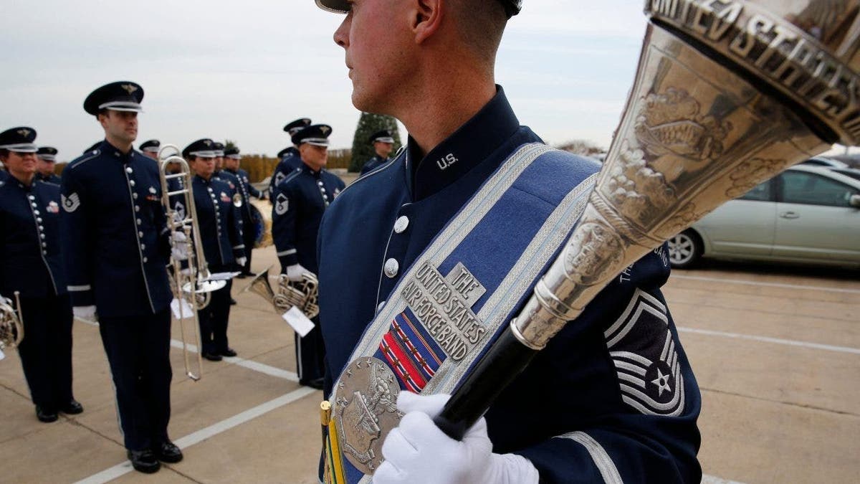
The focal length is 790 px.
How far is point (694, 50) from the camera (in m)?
1.355
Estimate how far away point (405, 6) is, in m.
1.846
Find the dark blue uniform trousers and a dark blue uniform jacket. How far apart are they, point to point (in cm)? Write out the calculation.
Dark blue uniform trousers: pixel (140, 375), depth ~ 385.6 cm
Dark blue uniform jacket: pixel (115, 232), depth ~ 376.5 cm
Offset across the image ~ 69.8 cm
Depth offset = 385.6 - 376.5 = 9.1 cm
Total distance = sqrt(offset across the image**2 + depth offset**2) = sqrt(69.8**2 + 9.1**2) = 70.4 cm
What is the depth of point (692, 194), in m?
1.412
